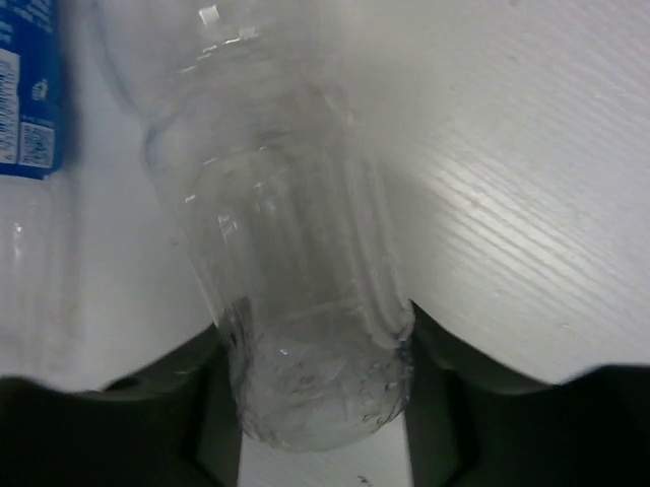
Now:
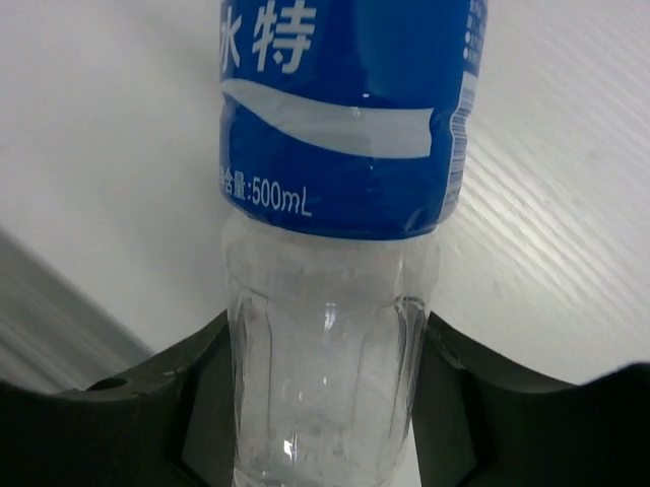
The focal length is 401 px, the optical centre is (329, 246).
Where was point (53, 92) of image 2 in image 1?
out of view
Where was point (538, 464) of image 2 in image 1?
on the gripper
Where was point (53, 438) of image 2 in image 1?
on the gripper
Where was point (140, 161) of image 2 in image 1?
out of view
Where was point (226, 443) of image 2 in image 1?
on the gripper
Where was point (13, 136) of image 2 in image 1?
out of view
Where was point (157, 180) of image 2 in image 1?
out of view
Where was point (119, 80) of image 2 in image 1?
out of view
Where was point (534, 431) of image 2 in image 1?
on the gripper
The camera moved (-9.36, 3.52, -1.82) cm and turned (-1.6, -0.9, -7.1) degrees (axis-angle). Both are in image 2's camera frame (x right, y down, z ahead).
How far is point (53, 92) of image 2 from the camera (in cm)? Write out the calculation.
In image 1: out of view, so can't triangulate
Depth ≈ 19.8 cm
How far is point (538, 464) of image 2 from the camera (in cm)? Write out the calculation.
In image 1: it moves with the camera, so can't triangulate
Depth ≈ 5.4 cm
